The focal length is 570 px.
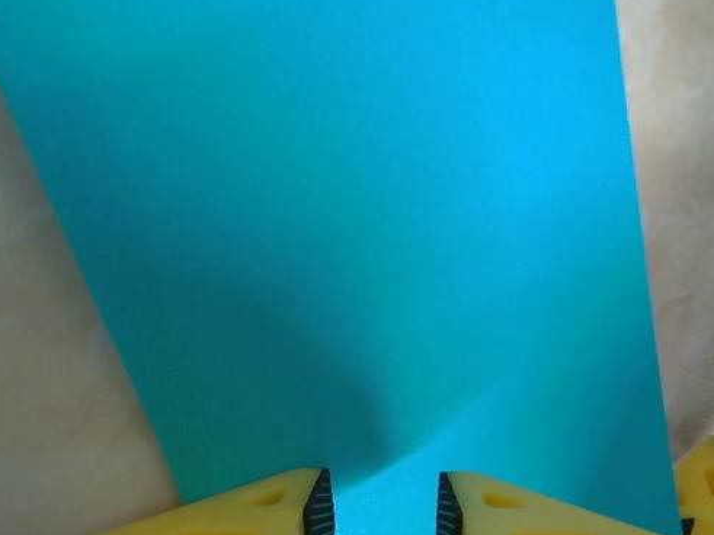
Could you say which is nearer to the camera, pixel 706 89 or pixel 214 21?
pixel 214 21

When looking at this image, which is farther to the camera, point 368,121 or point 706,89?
point 706,89

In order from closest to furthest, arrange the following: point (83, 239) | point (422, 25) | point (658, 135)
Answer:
point (83, 239)
point (422, 25)
point (658, 135)

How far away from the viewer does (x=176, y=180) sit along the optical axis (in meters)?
0.070

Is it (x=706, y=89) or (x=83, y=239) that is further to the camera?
(x=706, y=89)

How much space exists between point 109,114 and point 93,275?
0.060 feet

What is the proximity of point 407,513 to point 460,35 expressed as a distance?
84mm

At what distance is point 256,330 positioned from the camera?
8.0 centimetres

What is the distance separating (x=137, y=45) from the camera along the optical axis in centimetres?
6.5

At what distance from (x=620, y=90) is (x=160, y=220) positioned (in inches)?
3.63

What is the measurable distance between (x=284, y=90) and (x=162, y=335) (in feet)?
0.115

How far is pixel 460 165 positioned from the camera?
0.095 metres

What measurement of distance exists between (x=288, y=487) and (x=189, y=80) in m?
0.056

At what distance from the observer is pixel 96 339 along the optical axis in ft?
0.225

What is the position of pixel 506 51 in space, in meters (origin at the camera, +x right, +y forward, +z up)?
(0.025, 0.096, 0.036)

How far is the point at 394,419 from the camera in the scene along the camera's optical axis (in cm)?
9.8

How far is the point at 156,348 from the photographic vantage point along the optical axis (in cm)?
7.3

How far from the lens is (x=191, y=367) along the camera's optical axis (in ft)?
0.249

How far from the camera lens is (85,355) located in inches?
2.69

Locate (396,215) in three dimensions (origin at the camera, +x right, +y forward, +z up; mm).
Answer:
(6, 90, 8)

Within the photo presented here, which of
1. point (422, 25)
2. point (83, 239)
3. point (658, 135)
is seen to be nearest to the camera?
point (83, 239)

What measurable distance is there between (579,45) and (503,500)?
0.264ft

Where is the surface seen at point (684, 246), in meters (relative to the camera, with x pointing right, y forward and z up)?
(0.086, 0.147, 0.006)
